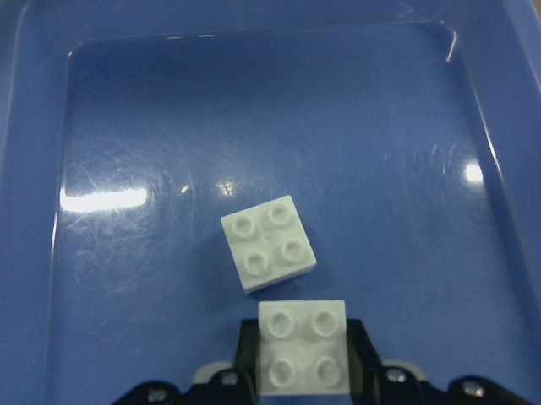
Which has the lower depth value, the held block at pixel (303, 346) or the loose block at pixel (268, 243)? held block
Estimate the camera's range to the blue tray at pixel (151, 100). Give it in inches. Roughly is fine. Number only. 8
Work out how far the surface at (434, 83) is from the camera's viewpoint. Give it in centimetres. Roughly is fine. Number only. 22
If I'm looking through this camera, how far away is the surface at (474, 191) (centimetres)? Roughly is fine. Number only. 20
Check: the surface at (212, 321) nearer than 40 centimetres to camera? yes
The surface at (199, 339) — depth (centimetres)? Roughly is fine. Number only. 17
